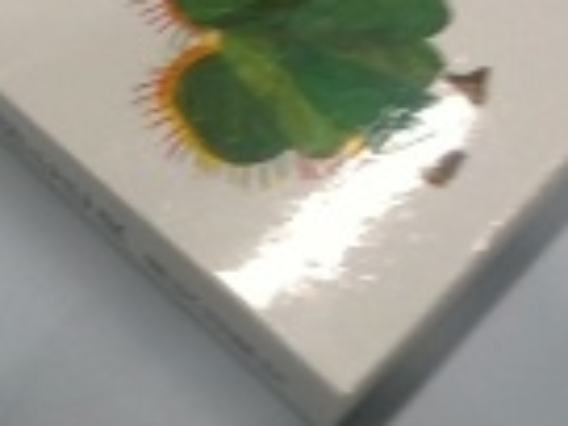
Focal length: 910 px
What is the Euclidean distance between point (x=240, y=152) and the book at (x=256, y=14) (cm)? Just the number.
2.3
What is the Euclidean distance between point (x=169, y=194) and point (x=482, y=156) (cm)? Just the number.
4.2
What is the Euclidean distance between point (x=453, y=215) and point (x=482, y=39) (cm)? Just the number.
2.9
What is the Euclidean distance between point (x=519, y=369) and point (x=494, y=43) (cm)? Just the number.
4.6
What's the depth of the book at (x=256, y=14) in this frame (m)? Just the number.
0.132
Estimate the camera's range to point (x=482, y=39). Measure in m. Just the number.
0.134
